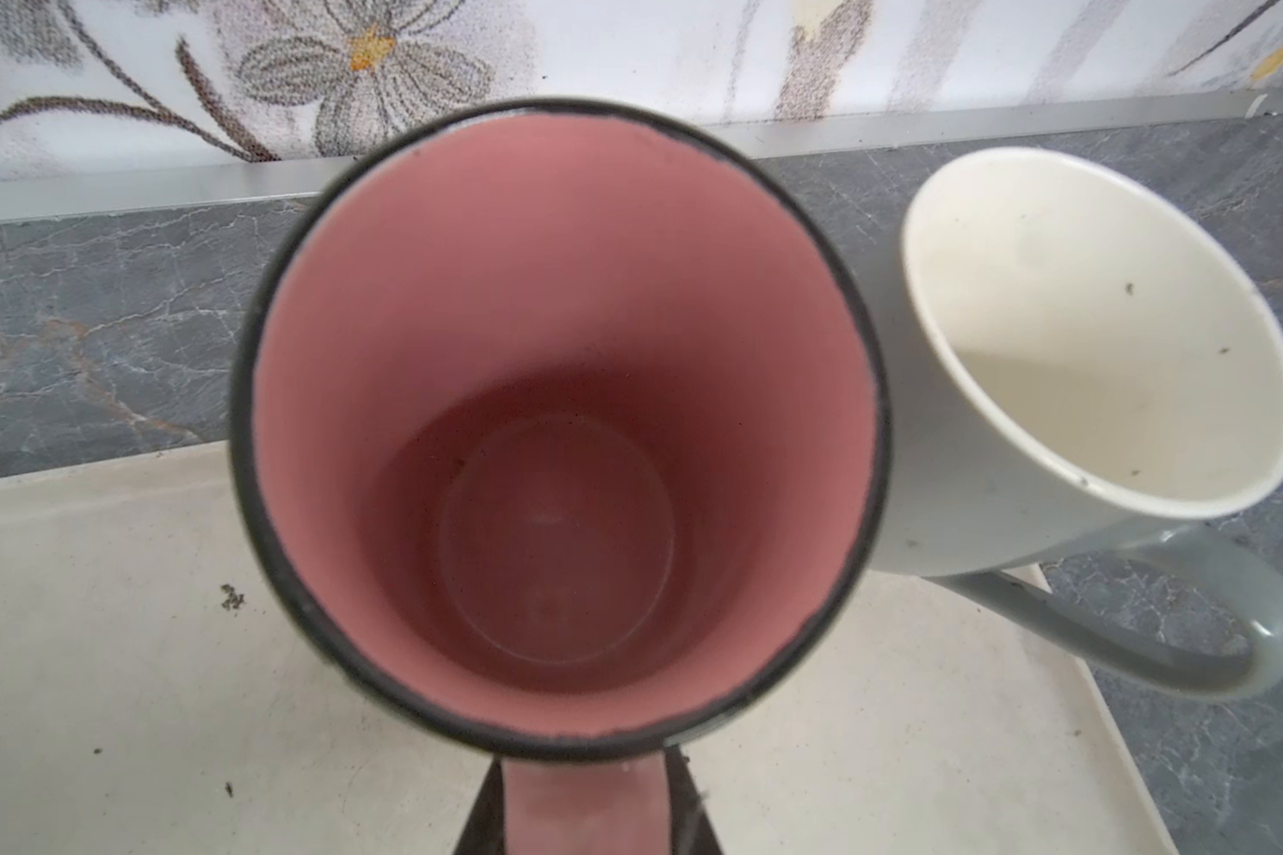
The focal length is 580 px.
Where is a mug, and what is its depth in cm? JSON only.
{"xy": [1097, 382], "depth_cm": 14.0}
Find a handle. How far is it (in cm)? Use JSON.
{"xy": [1194, 550], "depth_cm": 11.4}
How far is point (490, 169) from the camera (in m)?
0.094
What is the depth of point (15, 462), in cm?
18.1
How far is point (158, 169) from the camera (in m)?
0.253
